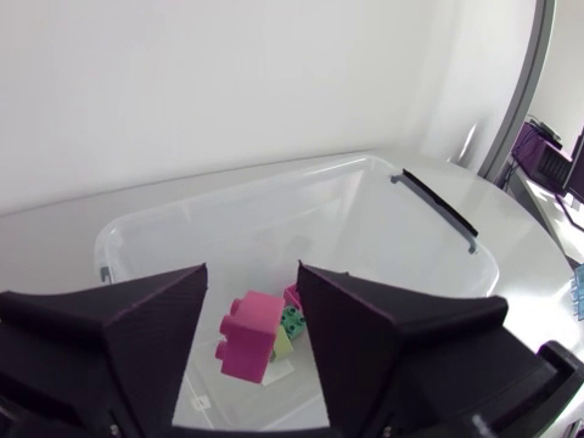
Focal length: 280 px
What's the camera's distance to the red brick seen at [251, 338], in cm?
10.1

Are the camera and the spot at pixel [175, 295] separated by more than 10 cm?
No

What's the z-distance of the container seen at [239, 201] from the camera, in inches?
8.4

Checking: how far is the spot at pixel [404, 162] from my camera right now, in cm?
69.7

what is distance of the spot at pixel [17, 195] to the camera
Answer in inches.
12.3

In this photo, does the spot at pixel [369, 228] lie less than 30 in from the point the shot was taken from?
Yes

